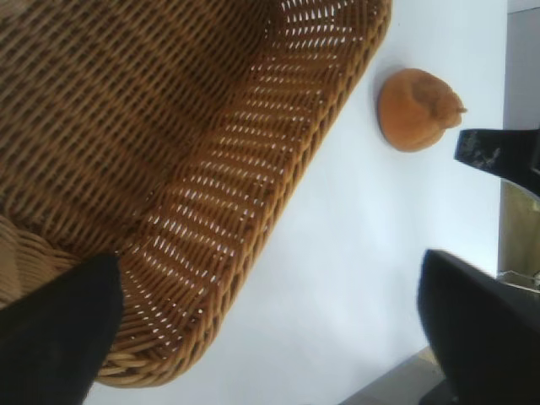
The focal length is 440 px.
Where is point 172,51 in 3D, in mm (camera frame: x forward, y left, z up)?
(276, 65, 89)

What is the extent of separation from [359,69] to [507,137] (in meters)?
0.10

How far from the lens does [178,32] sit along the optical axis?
0.28 metres

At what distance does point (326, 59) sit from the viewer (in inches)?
11.02

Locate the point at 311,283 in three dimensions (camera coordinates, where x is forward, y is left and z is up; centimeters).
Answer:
(40.5, -3.4, -8.5)

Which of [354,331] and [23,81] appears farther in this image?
[354,331]

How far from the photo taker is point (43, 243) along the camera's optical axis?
0.23 metres

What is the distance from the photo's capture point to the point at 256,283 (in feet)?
1.18

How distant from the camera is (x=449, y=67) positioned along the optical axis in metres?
0.53

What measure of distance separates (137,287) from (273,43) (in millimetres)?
190

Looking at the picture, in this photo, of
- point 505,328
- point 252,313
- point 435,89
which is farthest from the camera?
point 435,89

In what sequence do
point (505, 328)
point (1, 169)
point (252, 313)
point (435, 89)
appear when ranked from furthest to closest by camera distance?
point (435, 89), point (252, 313), point (1, 169), point (505, 328)

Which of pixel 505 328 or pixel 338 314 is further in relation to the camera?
pixel 338 314

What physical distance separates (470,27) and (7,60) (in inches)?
20.46

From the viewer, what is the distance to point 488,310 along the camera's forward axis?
91 mm

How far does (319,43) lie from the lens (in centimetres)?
29.2

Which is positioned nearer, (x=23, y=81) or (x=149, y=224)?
(x=23, y=81)

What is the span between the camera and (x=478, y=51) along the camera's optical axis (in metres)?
0.57

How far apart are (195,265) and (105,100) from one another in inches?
4.26

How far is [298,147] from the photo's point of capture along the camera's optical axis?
246mm

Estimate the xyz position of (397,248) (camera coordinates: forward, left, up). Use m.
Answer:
(0.492, -0.138, -0.064)

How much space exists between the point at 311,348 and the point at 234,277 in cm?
22.3

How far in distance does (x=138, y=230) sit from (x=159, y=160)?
0.150ft
